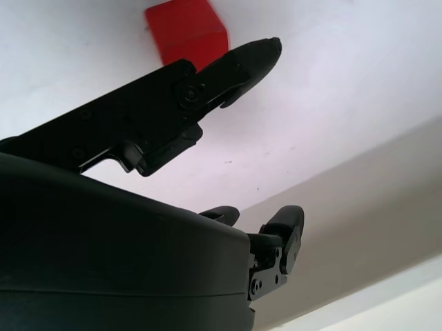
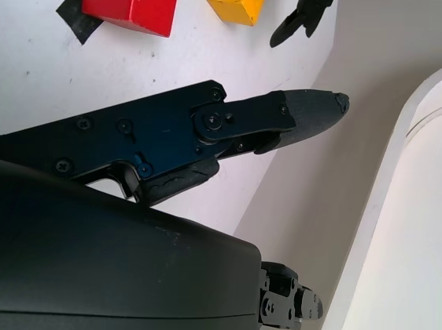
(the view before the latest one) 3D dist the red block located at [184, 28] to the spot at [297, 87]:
6.8 inches
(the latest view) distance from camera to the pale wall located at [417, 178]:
30.7 inches
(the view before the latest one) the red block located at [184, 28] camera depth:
6.9 inches
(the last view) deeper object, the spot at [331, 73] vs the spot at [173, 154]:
the spot at [331, 73]
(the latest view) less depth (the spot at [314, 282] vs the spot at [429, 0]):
the spot at [314, 282]
